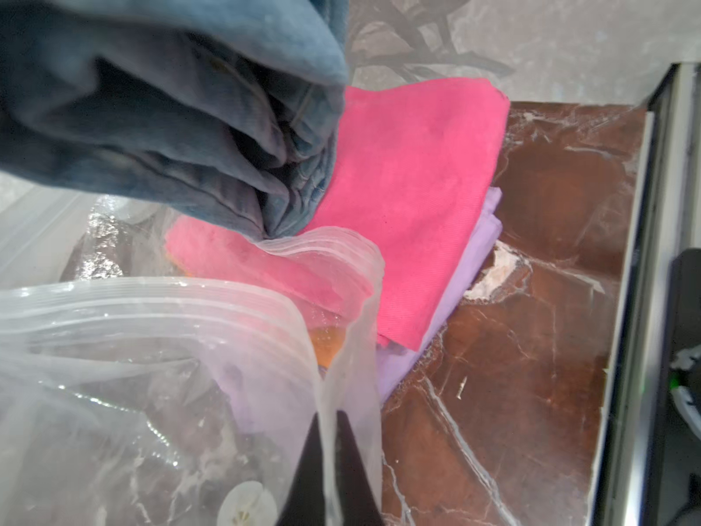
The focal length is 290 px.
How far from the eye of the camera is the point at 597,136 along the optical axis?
1.036 feet

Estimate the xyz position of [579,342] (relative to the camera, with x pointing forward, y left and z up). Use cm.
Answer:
(23.8, -17.4, -5.7)

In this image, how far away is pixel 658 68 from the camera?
33.4 cm

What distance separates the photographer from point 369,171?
0.248 meters

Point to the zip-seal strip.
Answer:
(139, 309)

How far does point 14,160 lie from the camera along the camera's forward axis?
0.171 ft

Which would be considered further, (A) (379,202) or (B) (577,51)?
(B) (577,51)

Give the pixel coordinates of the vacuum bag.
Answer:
[93,364]

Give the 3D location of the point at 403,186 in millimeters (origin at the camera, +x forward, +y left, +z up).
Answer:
(234, -40, 56)

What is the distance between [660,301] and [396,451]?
22.3cm

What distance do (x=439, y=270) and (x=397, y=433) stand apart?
5.00 inches

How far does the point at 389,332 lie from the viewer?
7.66 inches

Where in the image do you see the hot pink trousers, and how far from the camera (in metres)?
(408, 191), 0.231 metres

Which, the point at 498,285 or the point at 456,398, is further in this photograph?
the point at 498,285

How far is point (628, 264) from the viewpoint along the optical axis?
0.837 ft

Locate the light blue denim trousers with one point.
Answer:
(115, 114)

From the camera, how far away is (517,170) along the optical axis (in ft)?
1.057

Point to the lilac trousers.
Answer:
(457,282)

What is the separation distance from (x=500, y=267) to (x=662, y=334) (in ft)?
0.362

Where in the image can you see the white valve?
(246, 505)

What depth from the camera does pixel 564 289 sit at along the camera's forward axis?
258 mm

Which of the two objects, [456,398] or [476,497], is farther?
[456,398]

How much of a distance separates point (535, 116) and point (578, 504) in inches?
13.43
